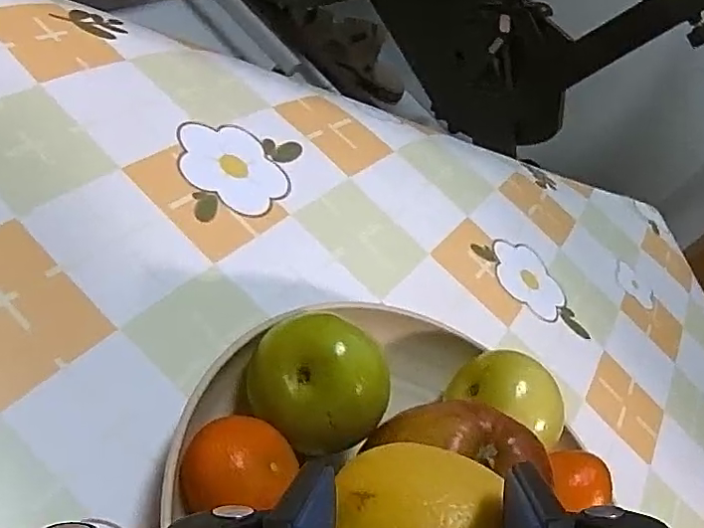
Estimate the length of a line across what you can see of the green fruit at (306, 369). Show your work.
Real span ≈ 4.3 cm
Edges: (264, 333), (373, 428)
Span in the image = sqrt((373 - 264)^2 + (428 - 333)^2) = 145 px
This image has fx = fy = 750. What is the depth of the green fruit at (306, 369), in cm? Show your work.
Depth = focal length * real span / span in the image = 750 * 4.3 / 145 = 22.2 cm
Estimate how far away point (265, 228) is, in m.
0.302
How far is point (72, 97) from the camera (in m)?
0.273
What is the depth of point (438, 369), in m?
0.292
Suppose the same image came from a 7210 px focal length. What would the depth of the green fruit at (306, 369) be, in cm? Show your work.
Depth = focal length * real span / span in the image = 7210 * 4.3 / 145 = 213.8 cm
